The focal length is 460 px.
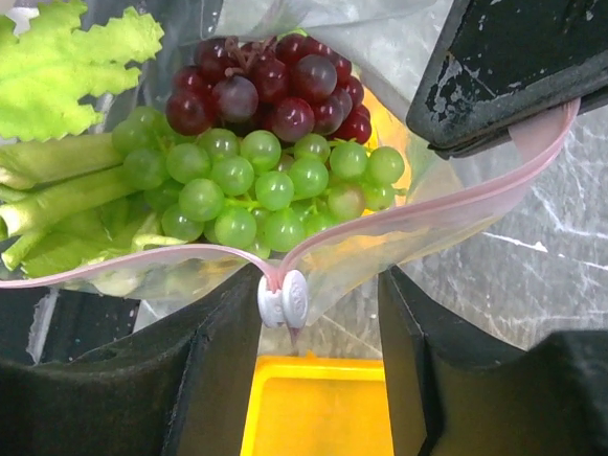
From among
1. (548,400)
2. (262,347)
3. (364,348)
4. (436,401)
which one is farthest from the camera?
(364,348)

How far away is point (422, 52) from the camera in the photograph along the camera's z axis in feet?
1.50

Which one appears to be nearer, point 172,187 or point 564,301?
point 172,187

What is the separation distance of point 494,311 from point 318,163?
1.291ft

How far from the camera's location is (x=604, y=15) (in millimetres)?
73

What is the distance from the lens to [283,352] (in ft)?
1.46

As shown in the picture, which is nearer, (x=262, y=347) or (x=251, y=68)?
(x=251, y=68)

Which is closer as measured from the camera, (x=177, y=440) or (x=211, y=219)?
(x=177, y=440)

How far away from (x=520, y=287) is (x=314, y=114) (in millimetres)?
416

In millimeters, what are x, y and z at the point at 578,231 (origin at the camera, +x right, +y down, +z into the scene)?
(342, 5, 539)

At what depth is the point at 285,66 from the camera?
0.704 ft

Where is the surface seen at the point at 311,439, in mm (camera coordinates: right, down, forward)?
(8, 214, 463)

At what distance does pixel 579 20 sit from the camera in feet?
0.25

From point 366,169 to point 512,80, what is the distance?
13.0 cm

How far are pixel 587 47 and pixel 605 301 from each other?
0.61 metres

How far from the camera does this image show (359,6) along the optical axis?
1.428ft

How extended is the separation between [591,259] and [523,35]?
1.890 ft

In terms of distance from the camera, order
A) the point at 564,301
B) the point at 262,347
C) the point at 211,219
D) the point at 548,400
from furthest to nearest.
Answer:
1. the point at 564,301
2. the point at 262,347
3. the point at 211,219
4. the point at 548,400

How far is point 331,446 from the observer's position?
18.49 inches

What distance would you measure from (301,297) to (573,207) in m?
0.52

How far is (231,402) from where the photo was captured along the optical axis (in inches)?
4.21

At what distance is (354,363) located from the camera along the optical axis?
0.43m

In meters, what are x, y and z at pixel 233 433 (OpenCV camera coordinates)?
(-0.017, 0.049, 0.111)
